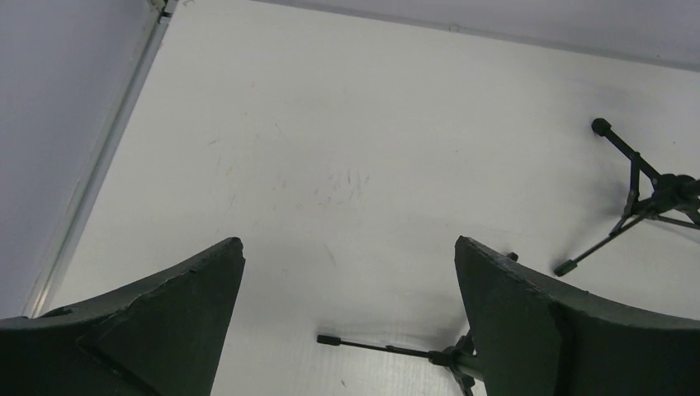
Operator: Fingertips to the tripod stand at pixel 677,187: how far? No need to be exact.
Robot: 34 centimetres
